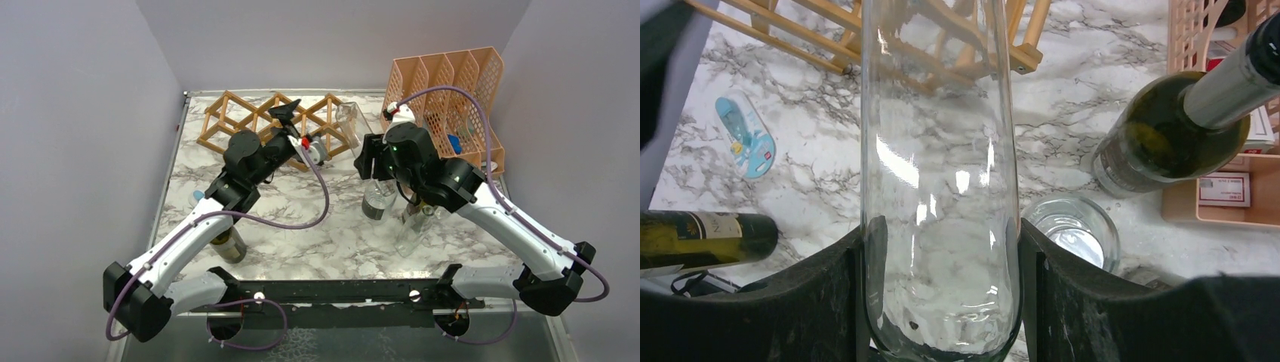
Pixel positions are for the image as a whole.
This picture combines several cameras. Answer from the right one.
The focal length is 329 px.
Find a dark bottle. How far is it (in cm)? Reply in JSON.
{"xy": [704, 237], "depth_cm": 38.9}
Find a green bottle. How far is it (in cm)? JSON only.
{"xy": [1162, 144], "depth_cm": 20.9}
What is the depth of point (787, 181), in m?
0.508
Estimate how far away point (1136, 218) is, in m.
0.386
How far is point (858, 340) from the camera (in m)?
0.102
